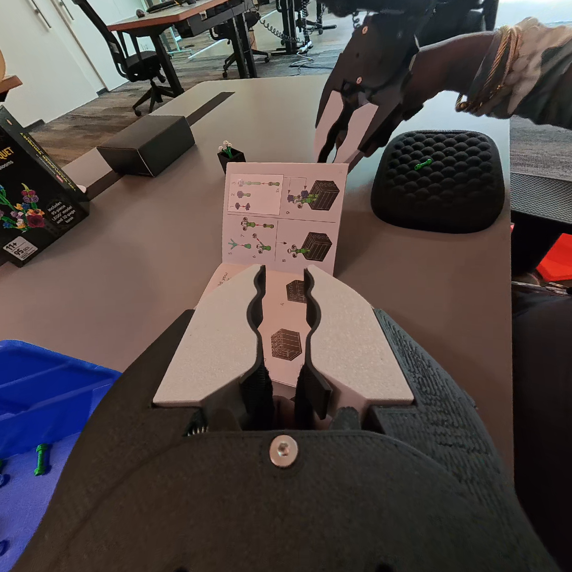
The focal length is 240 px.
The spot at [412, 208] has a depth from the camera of 24.3 cm.
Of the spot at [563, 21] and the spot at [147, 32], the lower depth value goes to the spot at [147, 32].
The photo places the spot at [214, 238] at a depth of 29.0 cm.
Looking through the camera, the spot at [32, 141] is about 32.0 cm away.
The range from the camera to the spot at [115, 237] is 32.4 cm.
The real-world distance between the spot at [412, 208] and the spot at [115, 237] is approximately 36.7 cm.
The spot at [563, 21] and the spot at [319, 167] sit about 442.9 cm from each other.
